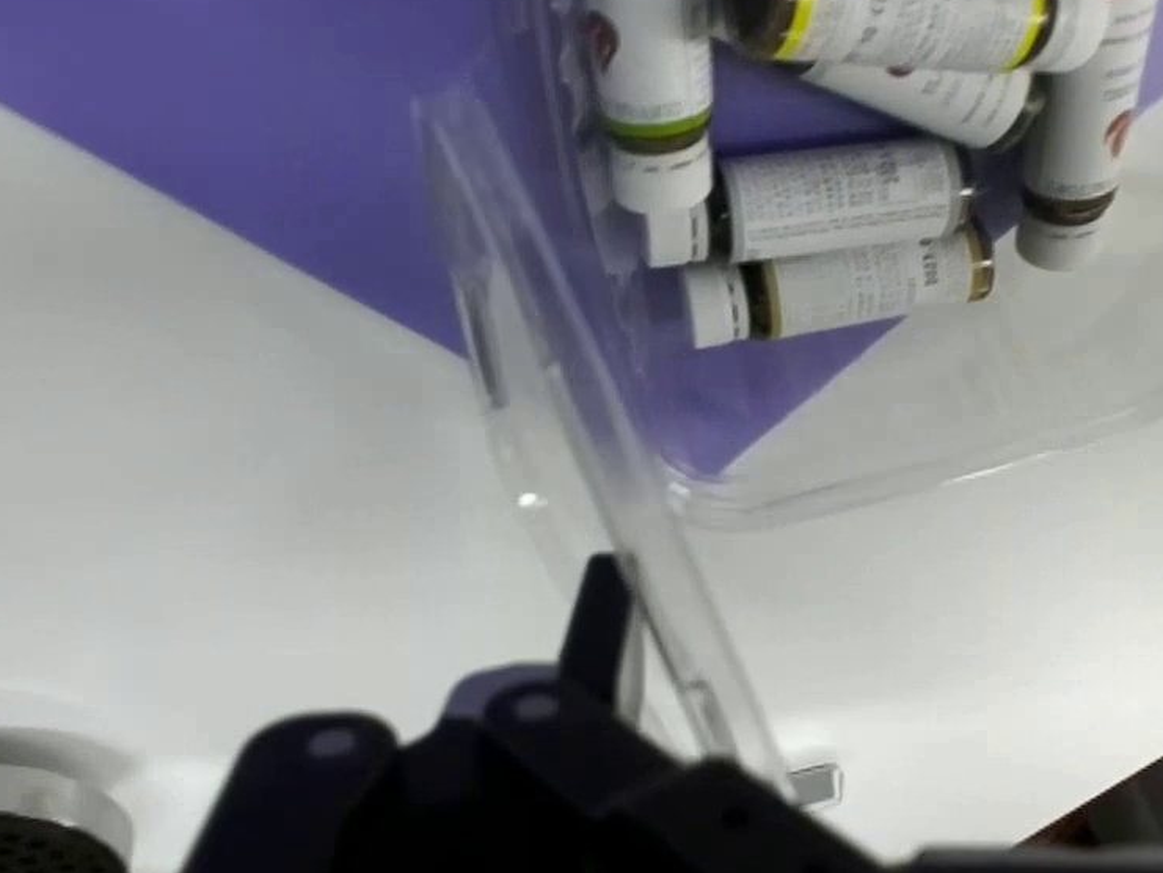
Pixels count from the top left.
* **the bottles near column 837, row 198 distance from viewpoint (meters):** 0.259
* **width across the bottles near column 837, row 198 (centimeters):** 2.2
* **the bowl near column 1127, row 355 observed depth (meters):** 0.364
